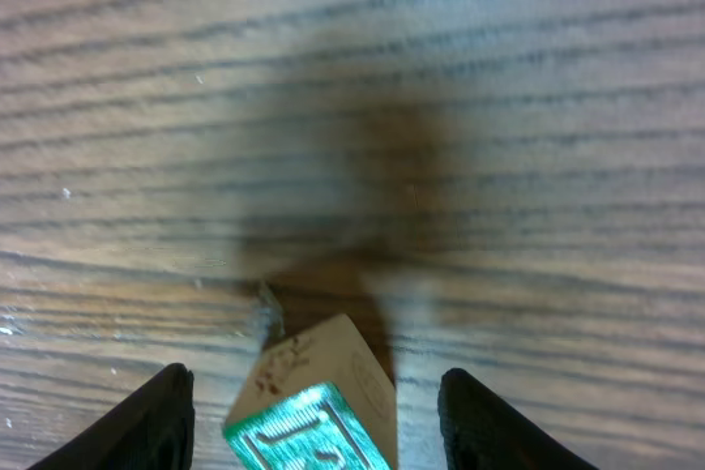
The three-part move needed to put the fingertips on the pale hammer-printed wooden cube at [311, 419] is 0.003 meters to the left, 0.000 meters down and 0.008 meters back.
